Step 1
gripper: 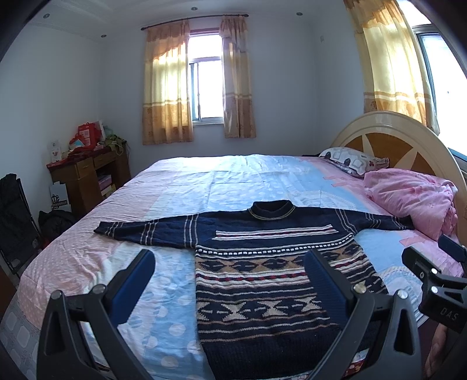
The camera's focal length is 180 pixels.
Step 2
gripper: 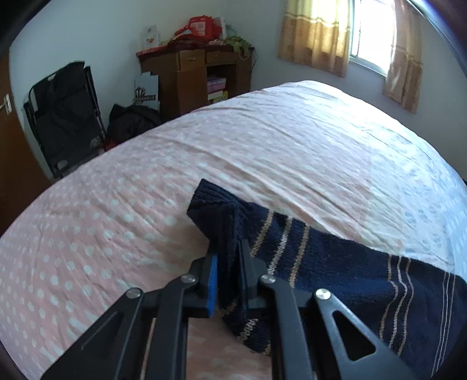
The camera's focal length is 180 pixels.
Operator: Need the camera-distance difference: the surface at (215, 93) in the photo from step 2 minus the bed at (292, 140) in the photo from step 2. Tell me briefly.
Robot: 130.4 cm farther.
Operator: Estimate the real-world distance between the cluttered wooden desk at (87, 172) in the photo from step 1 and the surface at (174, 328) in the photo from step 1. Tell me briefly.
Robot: Approximately 196.8 cm.
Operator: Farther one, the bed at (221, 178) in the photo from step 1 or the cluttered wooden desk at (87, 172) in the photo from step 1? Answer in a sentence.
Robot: The cluttered wooden desk is the more distant one.
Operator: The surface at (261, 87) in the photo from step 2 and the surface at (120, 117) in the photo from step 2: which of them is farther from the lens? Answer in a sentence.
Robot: The farther one is the surface at (261, 87) in the photo from step 2.
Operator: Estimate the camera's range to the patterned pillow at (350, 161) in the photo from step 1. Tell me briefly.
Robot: Estimated at 109.2 cm.
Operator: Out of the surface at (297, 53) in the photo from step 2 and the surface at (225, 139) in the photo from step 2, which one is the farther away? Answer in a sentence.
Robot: The surface at (297, 53) in the photo from step 2 sits farther back.
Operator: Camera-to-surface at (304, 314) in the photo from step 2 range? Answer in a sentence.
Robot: I'd say 6.2 cm.
